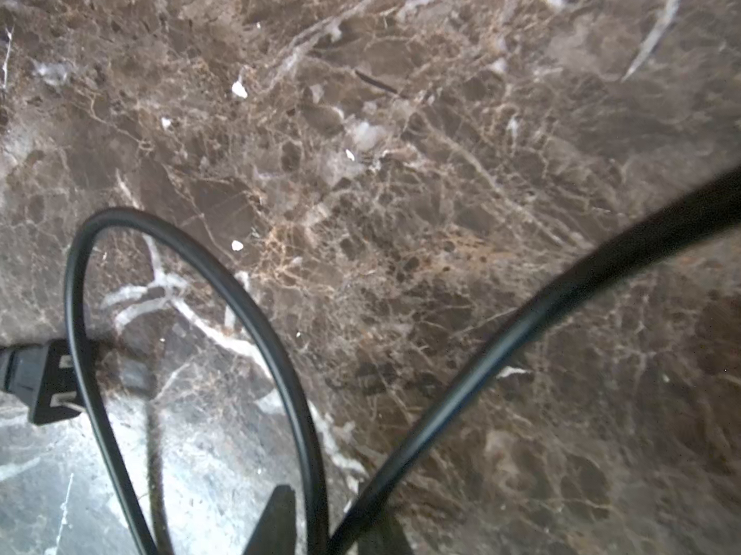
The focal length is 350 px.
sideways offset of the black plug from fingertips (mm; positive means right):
-102
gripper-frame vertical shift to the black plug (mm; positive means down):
-14
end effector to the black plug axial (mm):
35
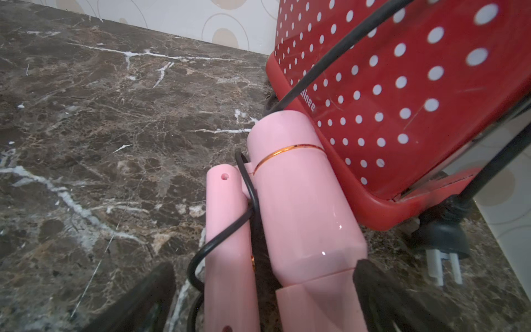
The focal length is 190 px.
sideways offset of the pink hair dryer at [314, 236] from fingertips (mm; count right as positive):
30
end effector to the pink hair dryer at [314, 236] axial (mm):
22
